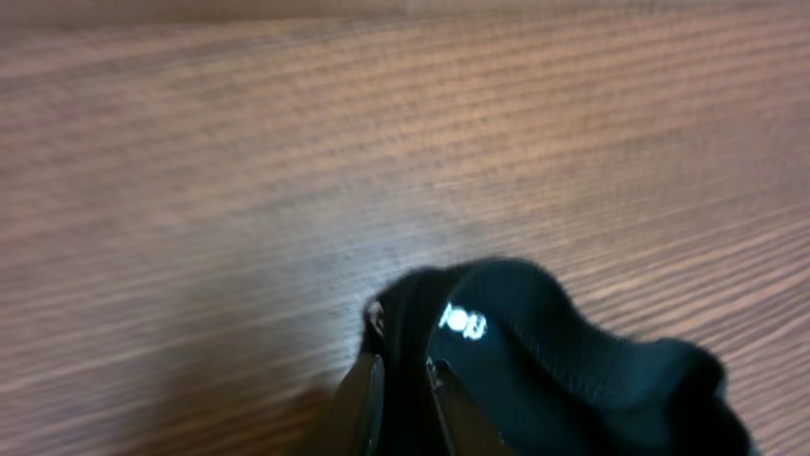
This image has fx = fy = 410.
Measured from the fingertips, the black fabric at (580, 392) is eight centimetres away.
